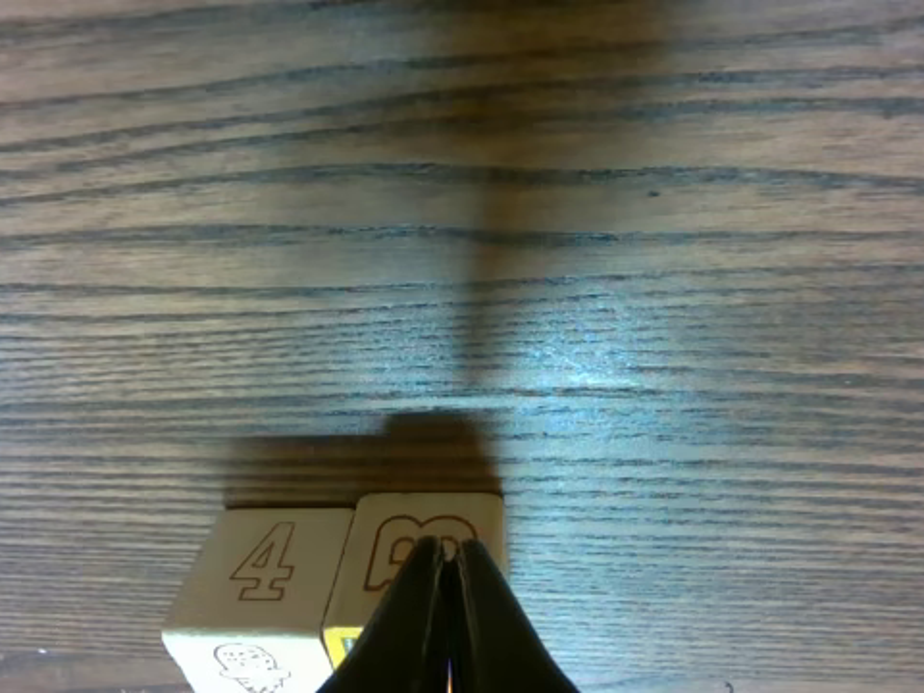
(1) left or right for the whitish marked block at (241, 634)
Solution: left
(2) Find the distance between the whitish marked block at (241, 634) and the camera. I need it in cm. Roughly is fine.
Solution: 11
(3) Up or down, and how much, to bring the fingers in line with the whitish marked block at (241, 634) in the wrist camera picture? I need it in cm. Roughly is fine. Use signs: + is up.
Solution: -2
